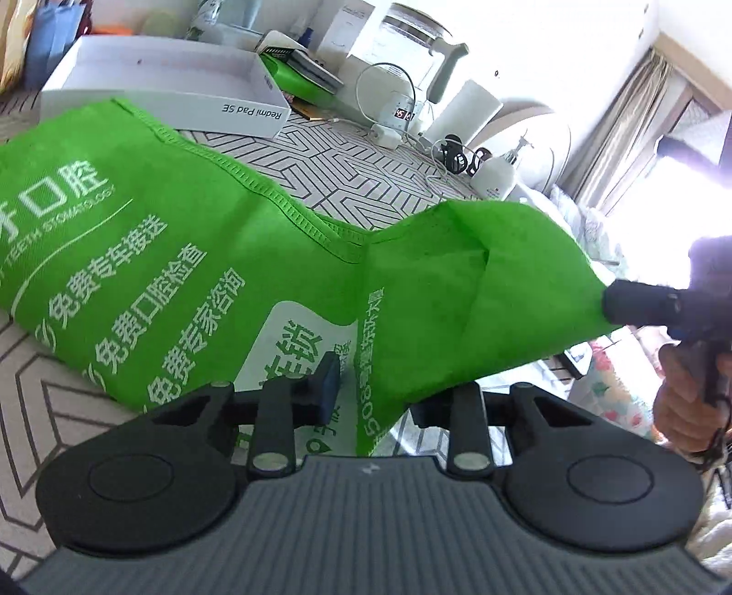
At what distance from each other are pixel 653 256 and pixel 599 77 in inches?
57.07

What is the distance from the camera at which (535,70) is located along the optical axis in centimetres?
110.0

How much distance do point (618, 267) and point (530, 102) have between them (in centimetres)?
109.0

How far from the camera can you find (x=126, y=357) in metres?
0.12

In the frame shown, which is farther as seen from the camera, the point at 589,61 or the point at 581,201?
the point at 581,201

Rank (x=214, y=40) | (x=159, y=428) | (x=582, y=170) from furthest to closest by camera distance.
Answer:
(x=582, y=170)
(x=214, y=40)
(x=159, y=428)

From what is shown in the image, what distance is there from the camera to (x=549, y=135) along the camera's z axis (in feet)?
4.96

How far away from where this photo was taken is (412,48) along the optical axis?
50.4 cm

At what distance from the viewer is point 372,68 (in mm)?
510

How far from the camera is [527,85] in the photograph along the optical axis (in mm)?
1156

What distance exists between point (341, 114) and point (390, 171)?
0.571ft

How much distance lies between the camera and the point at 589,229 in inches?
69.22

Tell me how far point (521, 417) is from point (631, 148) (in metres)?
3.05

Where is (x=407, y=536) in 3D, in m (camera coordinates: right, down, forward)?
(0.006, 0.038, 0.040)

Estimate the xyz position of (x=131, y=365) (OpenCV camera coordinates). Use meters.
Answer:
(-0.105, 0.037, 0.120)

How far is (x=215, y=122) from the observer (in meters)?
0.30

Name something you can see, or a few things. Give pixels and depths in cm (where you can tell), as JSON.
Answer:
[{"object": "kettle", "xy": [412, 60], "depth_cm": 52.4}, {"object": "green non-woven shopping bag", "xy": [192, 256]}, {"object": "lotion bottle", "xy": [497, 176], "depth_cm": 61.9}, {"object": "white Redmi Pad box", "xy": [160, 87]}]

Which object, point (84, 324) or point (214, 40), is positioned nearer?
point (84, 324)
